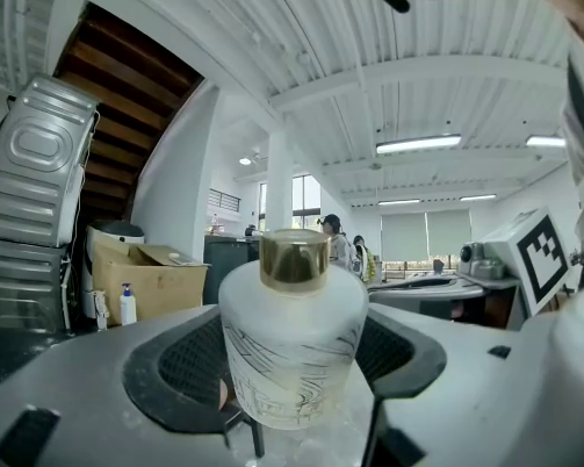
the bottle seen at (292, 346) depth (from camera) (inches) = 2.7
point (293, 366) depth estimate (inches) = 2.8
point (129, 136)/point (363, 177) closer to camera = point (129, 136)
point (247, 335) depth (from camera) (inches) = 2.9
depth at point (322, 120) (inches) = 82.1
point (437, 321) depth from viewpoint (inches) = 2.7
